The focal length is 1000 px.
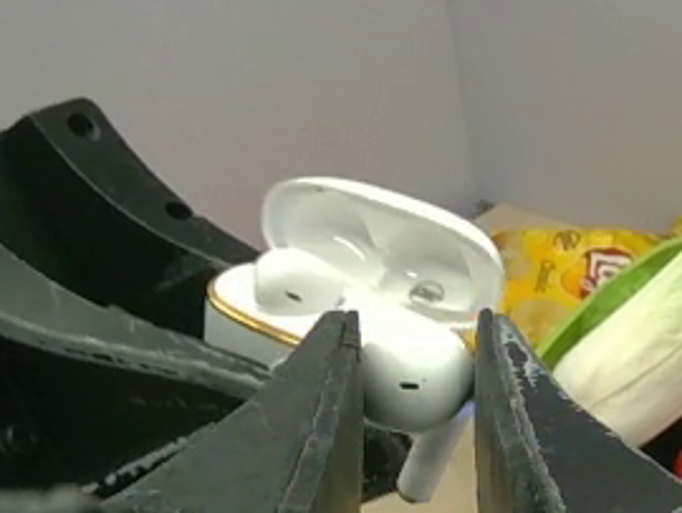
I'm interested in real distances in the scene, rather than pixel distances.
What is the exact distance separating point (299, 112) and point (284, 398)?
0.84 m

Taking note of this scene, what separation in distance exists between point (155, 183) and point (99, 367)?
0.06 meters

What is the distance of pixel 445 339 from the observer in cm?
14.8

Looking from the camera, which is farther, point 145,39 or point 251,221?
point 251,221

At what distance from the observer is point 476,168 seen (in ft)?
3.55

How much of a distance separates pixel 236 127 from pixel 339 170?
0.13 metres

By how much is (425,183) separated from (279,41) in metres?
0.24

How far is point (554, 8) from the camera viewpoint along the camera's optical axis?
34.79 inches

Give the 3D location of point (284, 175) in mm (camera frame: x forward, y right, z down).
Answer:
(943, -52, -77)

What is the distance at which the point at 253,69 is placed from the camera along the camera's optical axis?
894 millimetres

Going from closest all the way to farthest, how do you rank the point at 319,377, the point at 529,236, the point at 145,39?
the point at 319,377 → the point at 145,39 → the point at 529,236

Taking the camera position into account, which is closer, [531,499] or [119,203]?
[531,499]

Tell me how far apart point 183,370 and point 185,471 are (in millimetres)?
95

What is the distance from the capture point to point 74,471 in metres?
0.20

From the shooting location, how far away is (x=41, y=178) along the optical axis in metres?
0.23

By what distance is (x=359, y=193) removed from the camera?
19.3cm

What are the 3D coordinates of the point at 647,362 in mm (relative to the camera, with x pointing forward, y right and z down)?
(569, 179, 62)

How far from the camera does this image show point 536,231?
92.5 centimetres

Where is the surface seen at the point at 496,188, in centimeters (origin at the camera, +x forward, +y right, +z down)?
(107.0, 16.9, -7.4)

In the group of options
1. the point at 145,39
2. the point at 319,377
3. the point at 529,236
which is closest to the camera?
the point at 319,377

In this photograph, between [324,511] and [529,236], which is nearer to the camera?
[324,511]

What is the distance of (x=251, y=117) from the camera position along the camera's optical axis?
0.91 meters

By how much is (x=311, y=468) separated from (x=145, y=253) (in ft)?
0.47
